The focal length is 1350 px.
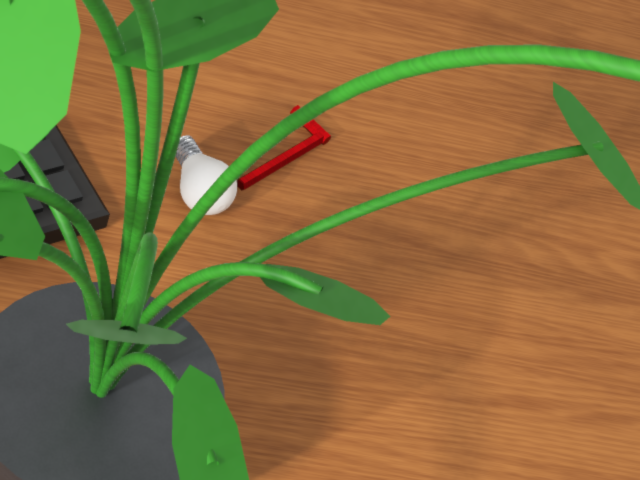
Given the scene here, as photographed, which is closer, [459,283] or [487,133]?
[459,283]

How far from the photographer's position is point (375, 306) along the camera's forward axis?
0.376 meters

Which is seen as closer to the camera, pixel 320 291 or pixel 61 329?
pixel 320 291

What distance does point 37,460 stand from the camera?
1.452 feet

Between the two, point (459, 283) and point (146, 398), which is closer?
point (146, 398)

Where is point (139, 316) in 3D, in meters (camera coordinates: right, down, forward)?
(-0.041, 0.017, 0.305)

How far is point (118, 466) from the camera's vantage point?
450 millimetres

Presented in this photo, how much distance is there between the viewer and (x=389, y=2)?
76.3 cm

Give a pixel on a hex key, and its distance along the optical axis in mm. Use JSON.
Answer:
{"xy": [287, 155], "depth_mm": 661}

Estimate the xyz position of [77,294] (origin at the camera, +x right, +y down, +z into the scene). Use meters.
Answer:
(-0.088, 0.020, 0.486)

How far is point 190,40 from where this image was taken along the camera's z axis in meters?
0.326

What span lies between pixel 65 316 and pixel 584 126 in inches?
7.68

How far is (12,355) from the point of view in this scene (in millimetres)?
464

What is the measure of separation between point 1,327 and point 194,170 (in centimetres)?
16.7

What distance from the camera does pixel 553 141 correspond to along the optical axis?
0.732 metres

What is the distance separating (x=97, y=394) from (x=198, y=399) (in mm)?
97

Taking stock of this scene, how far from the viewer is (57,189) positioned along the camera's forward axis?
0.593 metres

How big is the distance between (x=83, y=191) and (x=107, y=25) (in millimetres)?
304
